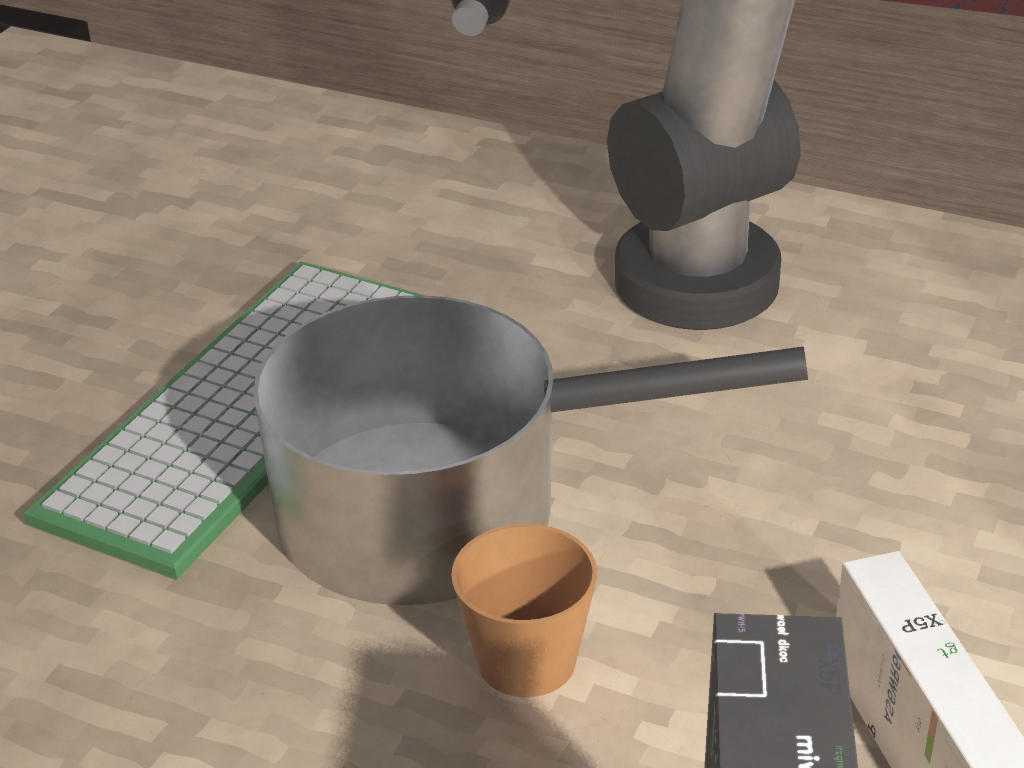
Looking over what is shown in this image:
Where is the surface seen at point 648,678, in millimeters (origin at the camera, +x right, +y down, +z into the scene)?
(86, 186, 1113)

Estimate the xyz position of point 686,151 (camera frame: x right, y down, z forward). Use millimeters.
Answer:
(131, -174, 1324)

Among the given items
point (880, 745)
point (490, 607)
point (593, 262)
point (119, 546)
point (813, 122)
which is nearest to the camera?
point (880, 745)

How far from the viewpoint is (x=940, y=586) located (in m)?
1.174

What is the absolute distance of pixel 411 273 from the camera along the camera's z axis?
1.492 meters

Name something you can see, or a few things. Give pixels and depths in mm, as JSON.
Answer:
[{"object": "cup", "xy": [525, 590], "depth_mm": 1136}]

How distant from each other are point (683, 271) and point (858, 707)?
1.461ft

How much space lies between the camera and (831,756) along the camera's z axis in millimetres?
706

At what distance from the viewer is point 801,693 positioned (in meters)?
0.734

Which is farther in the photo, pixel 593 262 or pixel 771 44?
pixel 593 262

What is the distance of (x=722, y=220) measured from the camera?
1.387 metres

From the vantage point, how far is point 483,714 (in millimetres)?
1092

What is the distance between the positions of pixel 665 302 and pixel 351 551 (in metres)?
0.383

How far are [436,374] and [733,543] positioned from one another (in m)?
0.252

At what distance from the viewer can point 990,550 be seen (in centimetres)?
120.1

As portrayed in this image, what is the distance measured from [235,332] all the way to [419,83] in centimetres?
204.9

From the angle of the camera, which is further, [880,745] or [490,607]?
[490,607]

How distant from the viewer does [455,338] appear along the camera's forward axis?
4.171ft
